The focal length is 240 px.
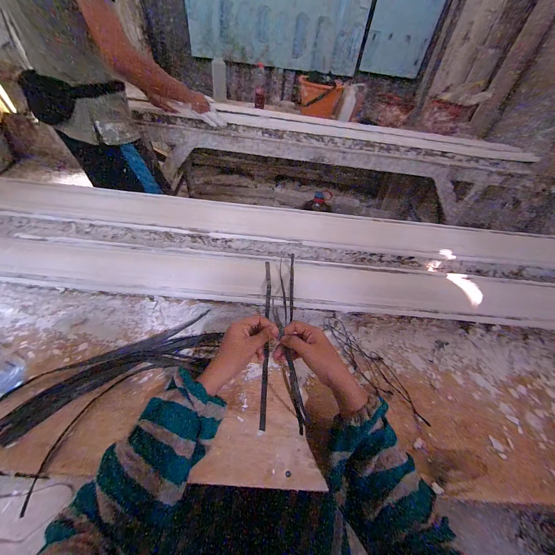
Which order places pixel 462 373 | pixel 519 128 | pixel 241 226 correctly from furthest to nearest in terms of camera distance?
pixel 519 128, pixel 241 226, pixel 462 373

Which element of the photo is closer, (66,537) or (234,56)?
(66,537)

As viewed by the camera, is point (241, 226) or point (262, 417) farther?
point (241, 226)

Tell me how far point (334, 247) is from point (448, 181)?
131.1 centimetres

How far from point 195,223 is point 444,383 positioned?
0.680m

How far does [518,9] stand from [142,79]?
2263 mm

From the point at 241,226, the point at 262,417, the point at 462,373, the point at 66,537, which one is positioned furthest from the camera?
the point at 241,226

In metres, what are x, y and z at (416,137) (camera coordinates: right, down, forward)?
(0.724, -0.728, 1.250)

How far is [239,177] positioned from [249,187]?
0.132 metres

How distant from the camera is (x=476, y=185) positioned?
4.654 feet

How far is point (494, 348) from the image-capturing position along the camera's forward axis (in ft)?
1.685

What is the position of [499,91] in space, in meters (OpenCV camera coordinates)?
(1.669, -1.396, 1.808)

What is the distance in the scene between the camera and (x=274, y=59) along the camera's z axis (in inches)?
68.86

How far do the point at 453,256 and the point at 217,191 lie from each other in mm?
2222

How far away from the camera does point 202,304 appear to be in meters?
0.520

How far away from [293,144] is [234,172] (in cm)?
120.7

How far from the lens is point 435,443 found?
0.390 meters

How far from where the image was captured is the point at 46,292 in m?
0.500

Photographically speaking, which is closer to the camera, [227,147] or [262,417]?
[262,417]

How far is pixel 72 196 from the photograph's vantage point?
0.670 meters

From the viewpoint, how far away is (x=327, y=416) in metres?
0.385

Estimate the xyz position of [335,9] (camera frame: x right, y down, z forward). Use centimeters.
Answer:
(37.2, -172.3, 154.9)

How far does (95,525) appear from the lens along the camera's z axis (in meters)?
0.254
